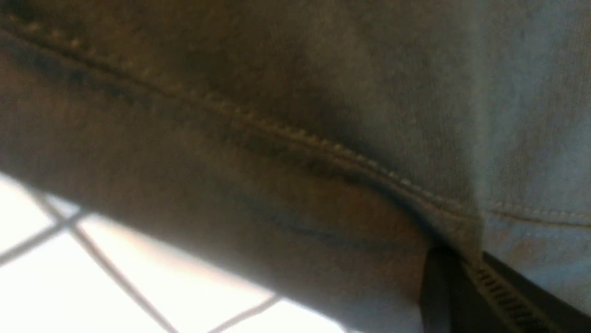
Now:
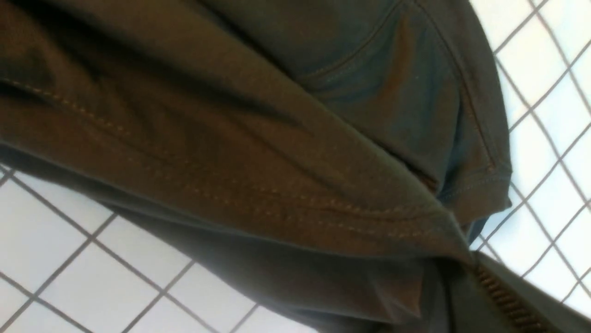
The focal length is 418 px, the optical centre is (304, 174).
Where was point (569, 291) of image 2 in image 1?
out of view
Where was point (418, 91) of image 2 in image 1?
out of view
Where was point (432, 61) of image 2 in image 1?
out of view
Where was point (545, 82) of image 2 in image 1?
out of view
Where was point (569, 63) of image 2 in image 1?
out of view
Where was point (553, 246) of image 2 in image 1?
out of view
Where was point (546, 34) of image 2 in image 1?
out of view
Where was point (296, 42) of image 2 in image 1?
out of view
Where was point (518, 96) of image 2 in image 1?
out of view
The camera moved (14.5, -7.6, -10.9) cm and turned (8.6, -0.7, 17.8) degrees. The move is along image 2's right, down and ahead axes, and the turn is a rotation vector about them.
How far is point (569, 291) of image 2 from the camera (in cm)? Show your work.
Match in image 1: out of view, so can't triangulate
Depth by eye ≈ 33.0 cm
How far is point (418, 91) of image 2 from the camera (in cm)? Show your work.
Match in image 1: out of view, so can't triangulate
Depth by eye ≈ 25.0 cm
